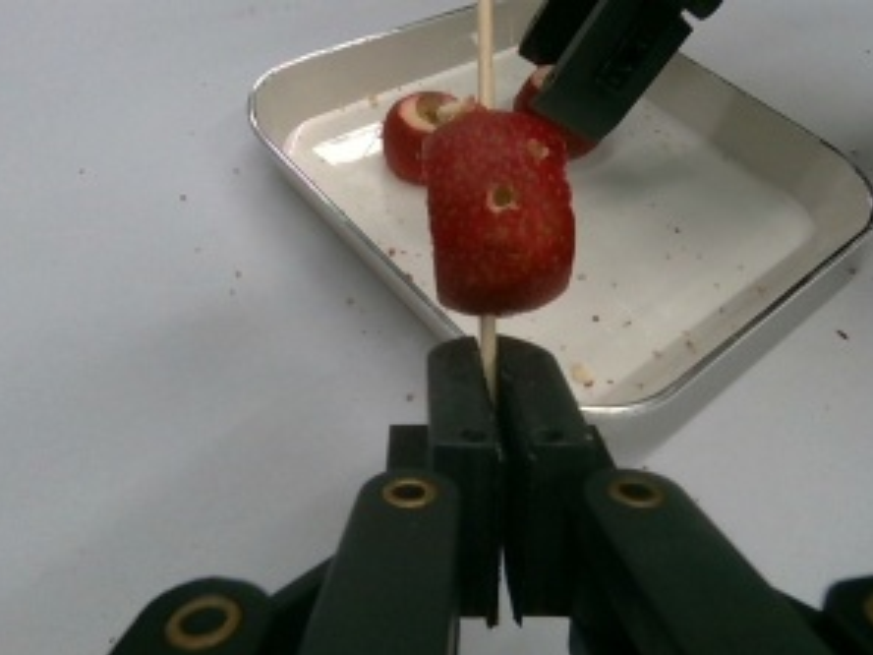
<question>Does the red cored fruit at (494, 154) measure less than 4 centimetres from side to side?</question>
<answer>yes</answer>
<question>Need to know how long the red cored fruit at (494, 154) is before moving on. Use cm. Roughly is fine. Don't use digits.</question>
<answer>three centimetres</answer>
